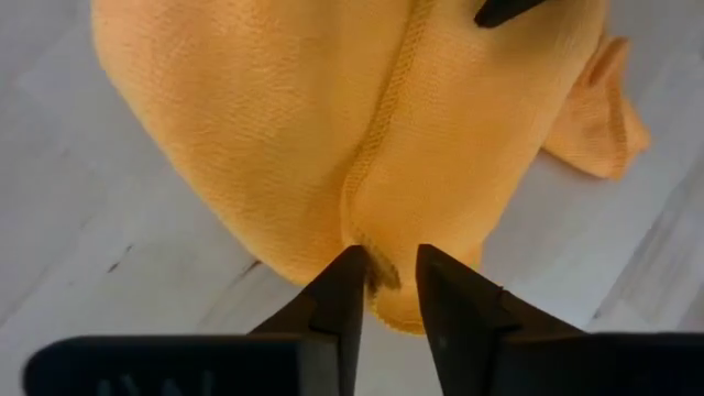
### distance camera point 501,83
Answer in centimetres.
12.5 cm.

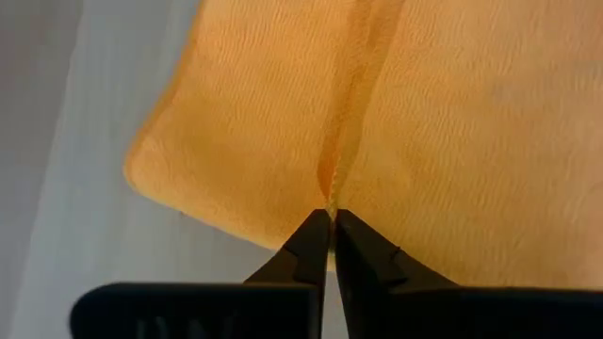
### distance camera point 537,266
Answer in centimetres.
12.1 cm.

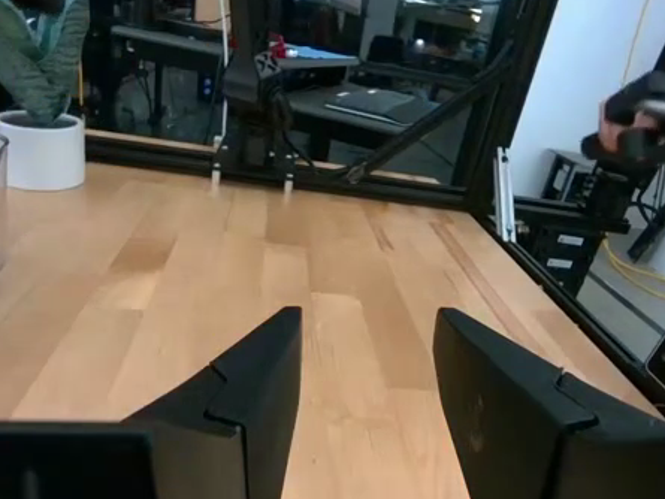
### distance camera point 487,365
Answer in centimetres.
7.7 cm.

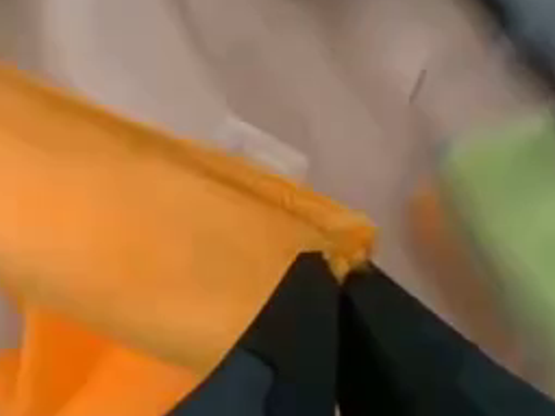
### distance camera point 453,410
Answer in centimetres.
6.6 cm.

